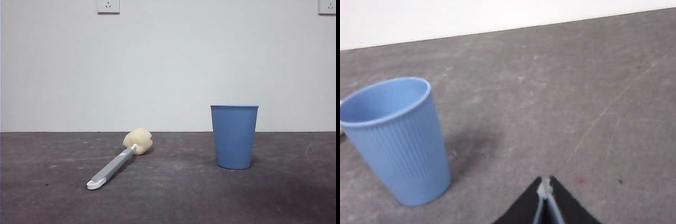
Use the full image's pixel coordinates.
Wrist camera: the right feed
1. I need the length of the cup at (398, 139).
12.2 centimeters.
